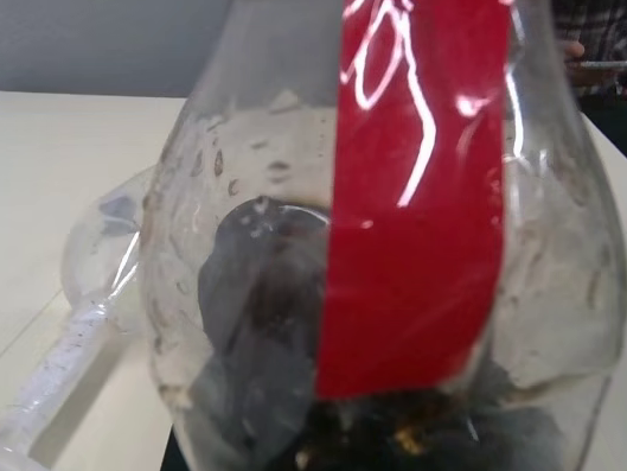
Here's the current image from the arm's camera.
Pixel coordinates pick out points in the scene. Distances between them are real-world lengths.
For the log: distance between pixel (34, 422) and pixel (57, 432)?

42 mm

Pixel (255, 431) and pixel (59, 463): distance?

164 mm

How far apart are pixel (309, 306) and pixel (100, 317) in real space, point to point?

118 mm

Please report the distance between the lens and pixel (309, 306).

122 mm

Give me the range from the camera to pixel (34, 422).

157 mm

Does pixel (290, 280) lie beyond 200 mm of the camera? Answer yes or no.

No

